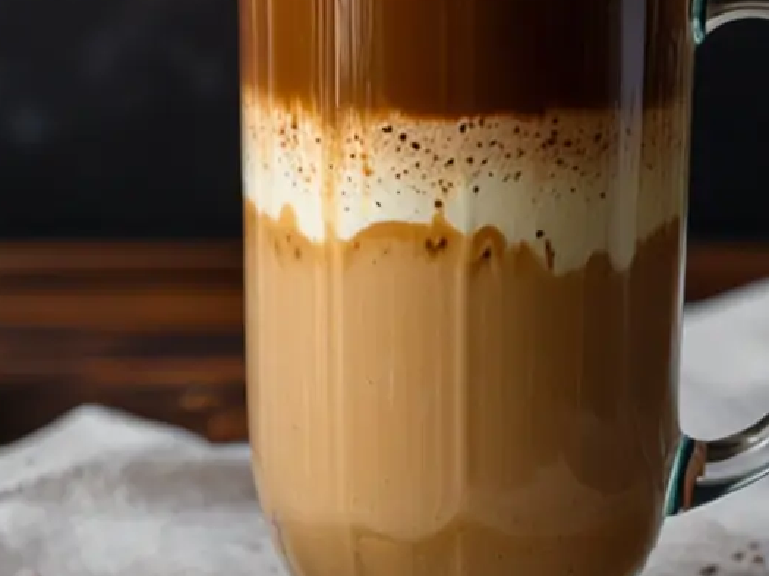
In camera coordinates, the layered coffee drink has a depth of 55 centimeters.
